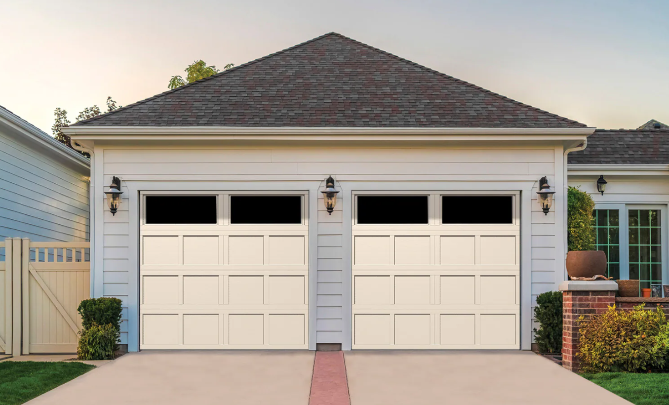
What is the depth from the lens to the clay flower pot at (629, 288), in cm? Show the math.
Opposite edges: (616, 282), (639, 282)
Physical span across the line of sight: about 32.0 cm
Span in the image = 639 - 616 = 23 px
Focal length: about 590 px
Distance from the camera = focal length * physical span / span in the image = 590 * 32.0 / 23 = 820.9 cm
